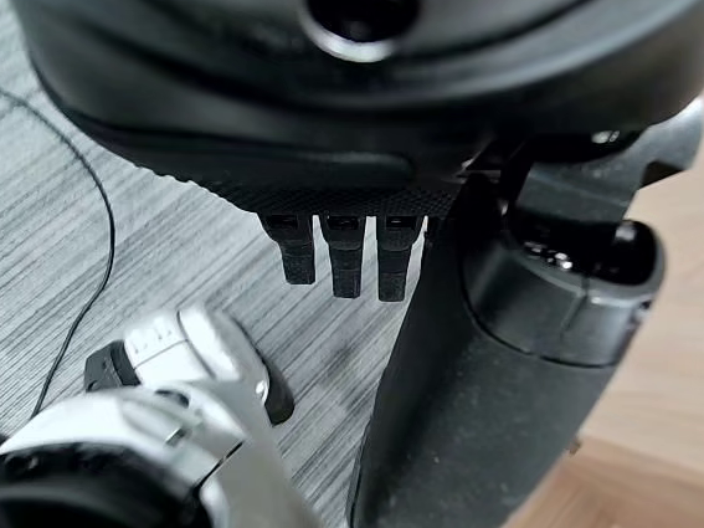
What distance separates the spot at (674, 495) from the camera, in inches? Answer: Approximately 15.8 inches.
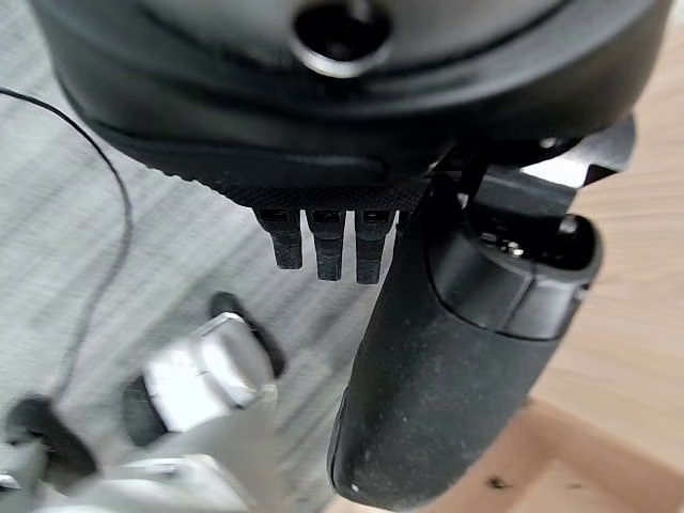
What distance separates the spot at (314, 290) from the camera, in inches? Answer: Approximately 23.9 inches.
